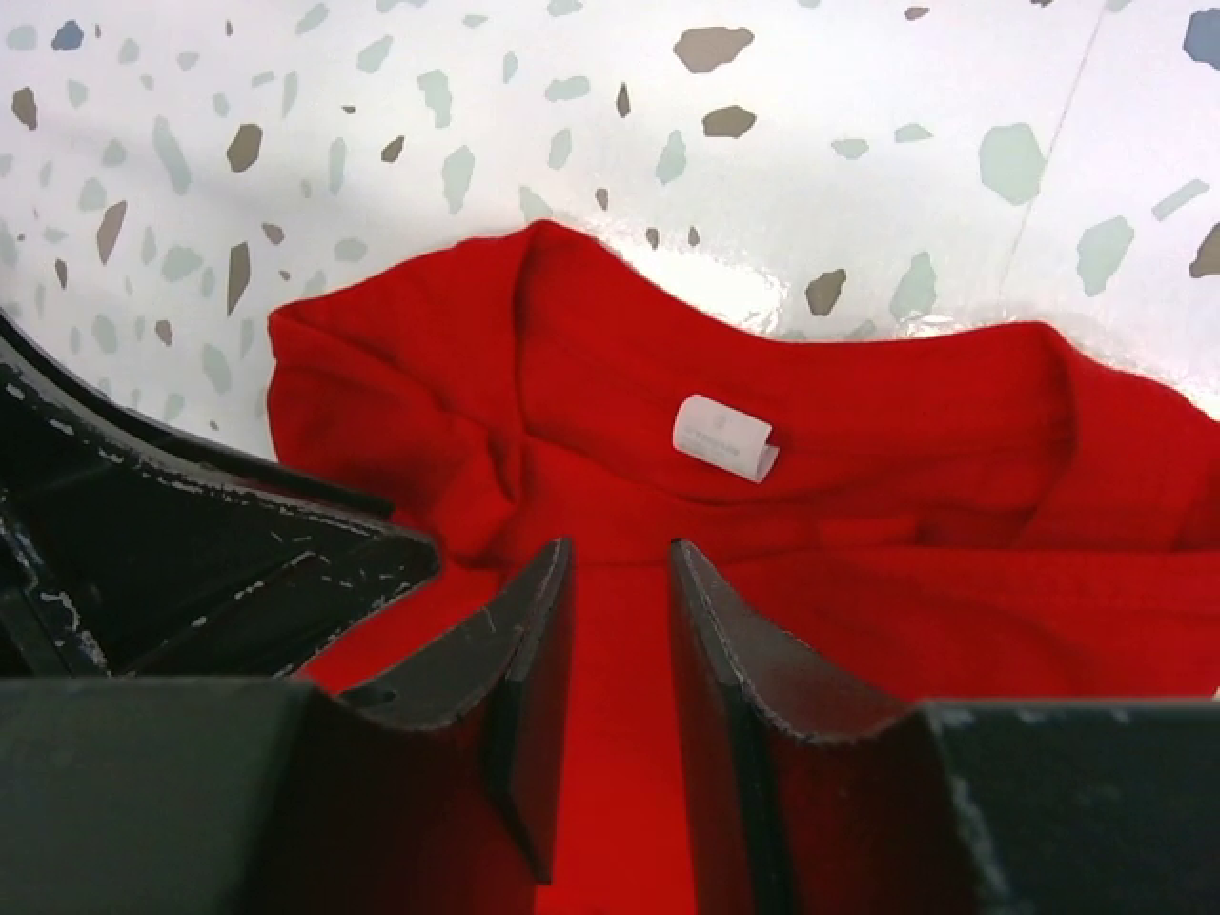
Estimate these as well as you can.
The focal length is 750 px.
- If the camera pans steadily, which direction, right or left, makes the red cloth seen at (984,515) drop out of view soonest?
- Left.
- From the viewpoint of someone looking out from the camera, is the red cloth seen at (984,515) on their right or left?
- Right.
